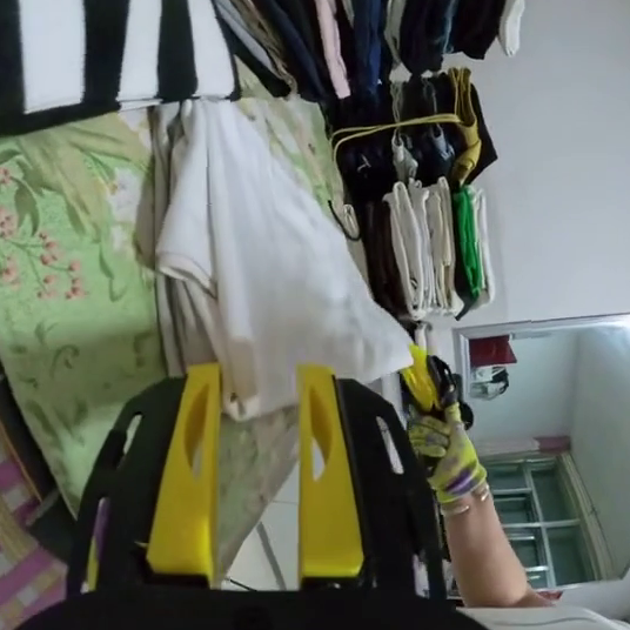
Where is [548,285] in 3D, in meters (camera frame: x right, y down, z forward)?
(1.077, -0.172, 1.342)

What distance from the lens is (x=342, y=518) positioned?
0.214ft

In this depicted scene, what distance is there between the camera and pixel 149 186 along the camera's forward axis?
18.8 cm

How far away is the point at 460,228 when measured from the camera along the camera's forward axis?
2.032 feet

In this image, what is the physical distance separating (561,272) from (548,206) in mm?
295

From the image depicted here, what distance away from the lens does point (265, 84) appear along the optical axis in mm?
457

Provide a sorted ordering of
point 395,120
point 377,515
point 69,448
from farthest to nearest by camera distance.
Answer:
point 395,120 → point 69,448 → point 377,515

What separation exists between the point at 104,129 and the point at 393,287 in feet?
1.91

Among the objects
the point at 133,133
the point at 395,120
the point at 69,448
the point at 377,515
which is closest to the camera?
the point at 377,515

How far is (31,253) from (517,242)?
1.68m

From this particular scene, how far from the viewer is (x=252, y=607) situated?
0.04 metres

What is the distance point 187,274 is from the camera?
171 mm

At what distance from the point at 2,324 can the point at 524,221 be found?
1.71 metres

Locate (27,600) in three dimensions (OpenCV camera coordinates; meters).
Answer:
(-0.157, 0.154, 0.090)

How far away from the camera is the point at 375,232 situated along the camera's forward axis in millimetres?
692

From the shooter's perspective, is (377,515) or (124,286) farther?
(124,286)

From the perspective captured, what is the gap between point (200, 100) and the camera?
0.20m

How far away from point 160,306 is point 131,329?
0.078 ft

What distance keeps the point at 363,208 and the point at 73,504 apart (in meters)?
0.72

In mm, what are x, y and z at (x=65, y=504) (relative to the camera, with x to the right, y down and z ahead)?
(-136, 101, 127)

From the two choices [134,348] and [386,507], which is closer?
[386,507]

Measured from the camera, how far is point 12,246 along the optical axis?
0.12 metres

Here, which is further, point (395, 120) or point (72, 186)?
point (395, 120)
